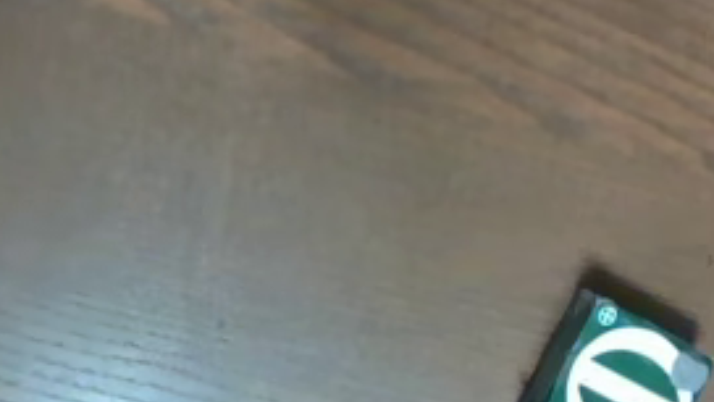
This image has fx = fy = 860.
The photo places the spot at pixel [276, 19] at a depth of 0.356 m.
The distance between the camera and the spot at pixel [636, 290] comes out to 0.372 m.
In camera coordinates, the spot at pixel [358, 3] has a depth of 0.360 m.
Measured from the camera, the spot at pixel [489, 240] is 0.365 m away.
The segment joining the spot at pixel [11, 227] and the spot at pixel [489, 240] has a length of 0.190 m.
